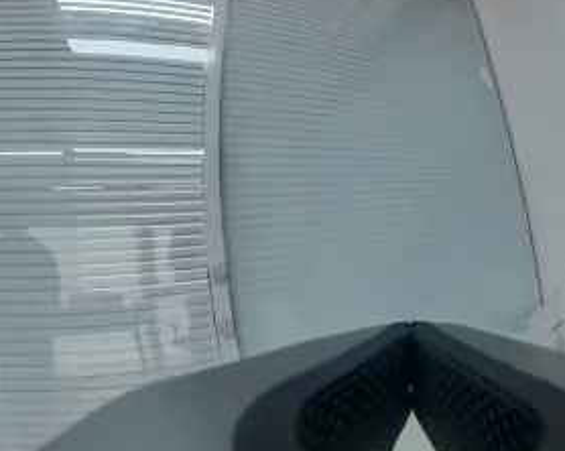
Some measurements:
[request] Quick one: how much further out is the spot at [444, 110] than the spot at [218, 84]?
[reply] 18.1 cm
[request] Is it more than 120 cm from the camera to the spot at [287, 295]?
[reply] no
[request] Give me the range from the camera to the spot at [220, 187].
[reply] 64.7 cm
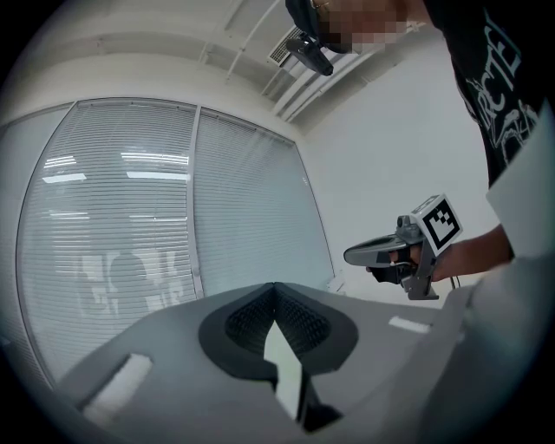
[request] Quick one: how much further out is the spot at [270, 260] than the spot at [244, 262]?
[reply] 9.9 cm
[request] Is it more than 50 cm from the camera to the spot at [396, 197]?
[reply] yes
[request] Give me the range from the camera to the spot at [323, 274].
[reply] 101.1 cm
